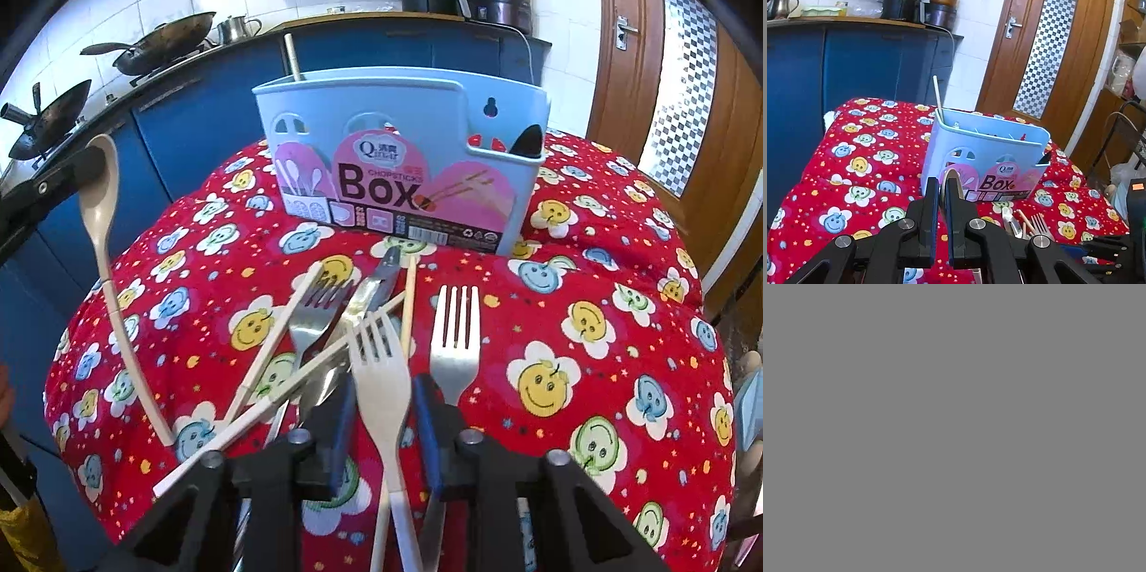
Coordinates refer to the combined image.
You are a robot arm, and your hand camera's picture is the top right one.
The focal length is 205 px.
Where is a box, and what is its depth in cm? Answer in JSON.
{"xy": [981, 156], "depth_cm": 24.9}
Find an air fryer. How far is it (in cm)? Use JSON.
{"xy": [903, 1], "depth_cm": 105.1}
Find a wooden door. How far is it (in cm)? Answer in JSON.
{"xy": [1047, 37], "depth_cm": 129.3}
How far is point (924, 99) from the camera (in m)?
1.449
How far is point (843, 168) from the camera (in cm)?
27.8
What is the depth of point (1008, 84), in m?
1.542
